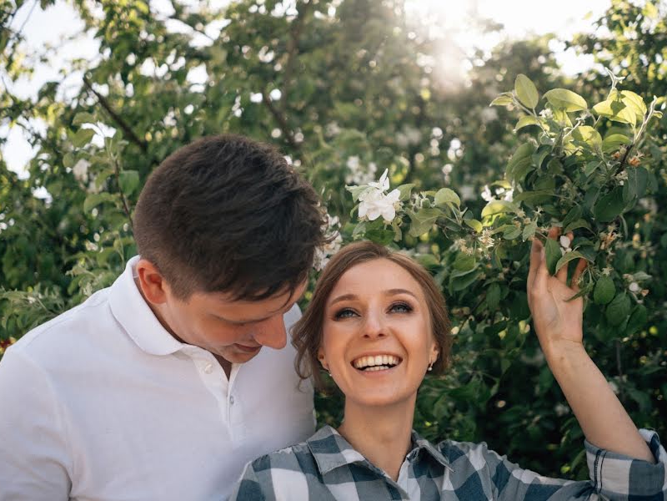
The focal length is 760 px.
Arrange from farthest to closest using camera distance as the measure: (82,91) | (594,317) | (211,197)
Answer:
(82,91) → (594,317) → (211,197)

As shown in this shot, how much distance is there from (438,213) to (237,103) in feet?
6.12

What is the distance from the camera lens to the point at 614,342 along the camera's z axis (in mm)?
2719

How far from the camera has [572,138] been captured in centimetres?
187

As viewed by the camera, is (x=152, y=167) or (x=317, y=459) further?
(x=152, y=167)

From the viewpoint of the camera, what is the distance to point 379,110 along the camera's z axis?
4522 millimetres

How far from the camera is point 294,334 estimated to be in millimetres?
2126

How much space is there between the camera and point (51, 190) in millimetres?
3147

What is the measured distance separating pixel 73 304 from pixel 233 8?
220 cm

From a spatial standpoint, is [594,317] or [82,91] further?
[82,91]

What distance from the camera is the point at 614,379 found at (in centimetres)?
269

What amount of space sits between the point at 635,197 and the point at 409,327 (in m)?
0.62

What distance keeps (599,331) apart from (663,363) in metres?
0.85

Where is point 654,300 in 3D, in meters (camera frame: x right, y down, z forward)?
(1.15, 0.18, 2.73)

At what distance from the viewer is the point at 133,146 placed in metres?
3.55

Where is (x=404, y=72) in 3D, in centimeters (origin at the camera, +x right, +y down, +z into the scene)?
(41, -102, 439)

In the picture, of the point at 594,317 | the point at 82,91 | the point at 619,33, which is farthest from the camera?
the point at 82,91

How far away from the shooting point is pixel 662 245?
2.67m

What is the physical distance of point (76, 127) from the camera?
3.59m

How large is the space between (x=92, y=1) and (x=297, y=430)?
2976 millimetres

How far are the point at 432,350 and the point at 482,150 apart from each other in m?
2.31

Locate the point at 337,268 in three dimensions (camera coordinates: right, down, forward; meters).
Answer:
(0.01, 0.05, 2.04)

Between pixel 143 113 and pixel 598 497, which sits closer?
pixel 598 497
